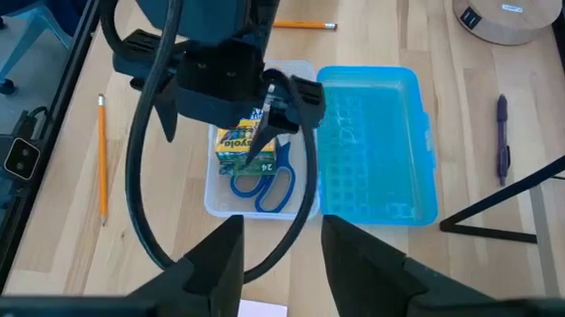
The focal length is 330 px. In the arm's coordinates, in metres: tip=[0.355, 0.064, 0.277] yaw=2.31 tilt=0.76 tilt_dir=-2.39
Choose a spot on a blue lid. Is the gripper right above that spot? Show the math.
Blue lid: at (375, 143)
Spot straight below the gripper: (257, 293)
Offset right in the image ≈ 0.158 m
Offset up in the image ≈ 0.186 m
Image right, in the arm's axes = (cos(yaw), sin(yaw)) = (cos(2.31), sin(2.31)) = (-0.674, 0.739)
Image up, in the arm's axes = (-sin(yaw), cos(yaw)) = (-0.739, -0.674)
Move = offset right × image right + offset up × image up = 0.158 × (-0.674, 0.739) + 0.186 × (-0.739, -0.674) = (-0.244, -0.009) m
Goal = tip + move = (0.355, 0.064) + (-0.244, -0.009) = (0.111, 0.055) m
Length of the move = √((-0.244)² + (-0.009)²) = 0.244 m
Lined up (within 0.02 m)? 0.244 ≥ 0.02, so no
